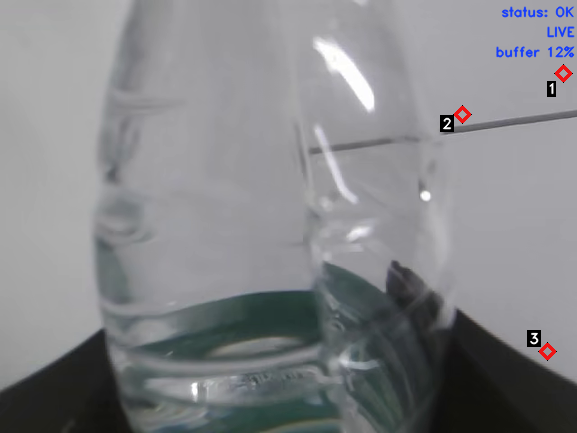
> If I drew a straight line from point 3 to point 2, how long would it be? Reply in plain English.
Straight line: 0.161 m.
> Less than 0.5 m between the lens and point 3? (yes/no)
yes
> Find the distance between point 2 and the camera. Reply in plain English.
I'd estimate 0.298 m.
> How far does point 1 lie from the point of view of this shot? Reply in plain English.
Somewhere near 0.288 m.
